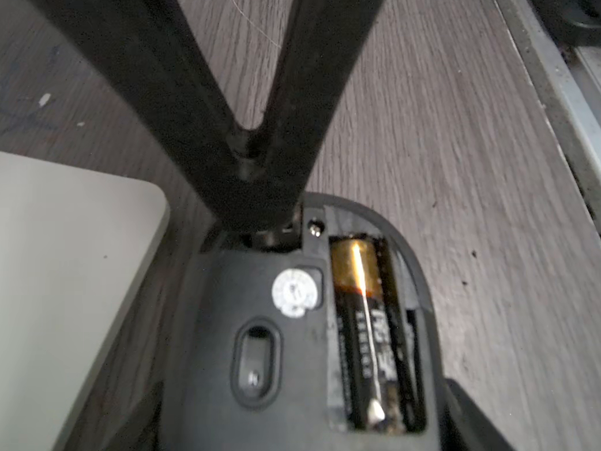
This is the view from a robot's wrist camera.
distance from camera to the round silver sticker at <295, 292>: 8cm
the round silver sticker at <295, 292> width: 1cm
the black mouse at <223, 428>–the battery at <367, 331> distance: 3cm
